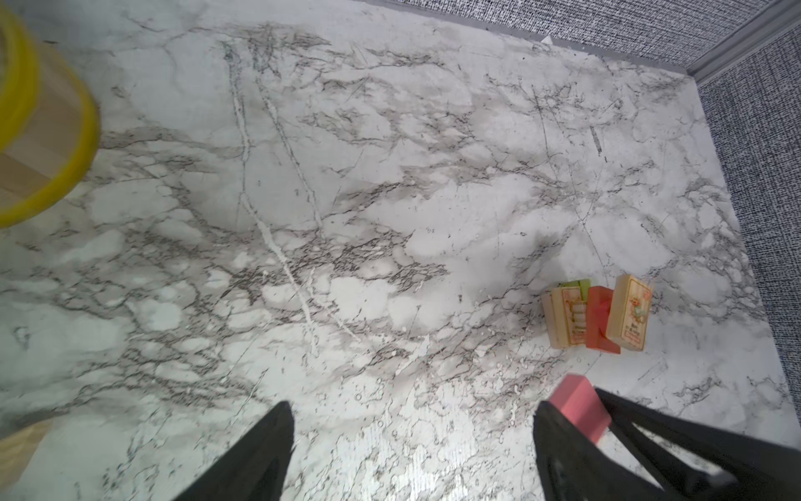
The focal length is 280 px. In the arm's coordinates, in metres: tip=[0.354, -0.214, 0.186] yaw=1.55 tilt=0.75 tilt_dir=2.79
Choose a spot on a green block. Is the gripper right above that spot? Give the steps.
Green block: pixel (579, 284)
Going straight down, the gripper lands at: (352, 361)
Gap right in the image ≈ 0.250 m
Gap up in the image ≈ 0.073 m
Image right, in the arm's axes = (cos(yaw), sin(yaw)) = (cos(1.55), sin(1.55)) = (0.021, 1.000)
Image up, in the arm's axes = (-sin(yaw), cos(yaw)) = (-1.000, 0.021)
Move = gap right * image right + gap up * image up = 0.250 * (0.021, 1.000) + 0.073 * (-1.000, 0.021) = (-0.068, 0.252) m
Goal = tip + move = (0.354, -0.214) + (-0.068, 0.252) = (0.286, 0.038) m
Distance to move = sqrt((-0.068)^2 + 0.252^2) = 0.261 m
Lined up (within 0.02 m)? 0.261 >= 0.02, so no
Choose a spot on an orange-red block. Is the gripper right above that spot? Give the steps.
Orange-red block: pixel (600, 320)
Going straight down, the gripper lands at: (352, 361)
Gap right in the image ≈ 0.231 m
Gap up in the image ≈ 0.034 m
Image right, in the arm's axes = (cos(yaw), sin(yaw)) = (cos(1.55), sin(1.55)) = (0.021, 1.000)
Image up, in the arm's axes = (-sin(yaw), cos(yaw)) = (-1.000, 0.021)
Move = gap right * image right + gap up * image up = 0.231 * (0.021, 1.000) + 0.034 * (-1.000, 0.021) = (-0.029, 0.232) m
Goal = tip + move = (0.354, -0.214) + (-0.029, 0.232) = (0.325, 0.018) m
Distance to move = sqrt((-0.029)^2 + 0.232^2) = 0.234 m
Lined up (within 0.02 m)? 0.234 >= 0.02, so no
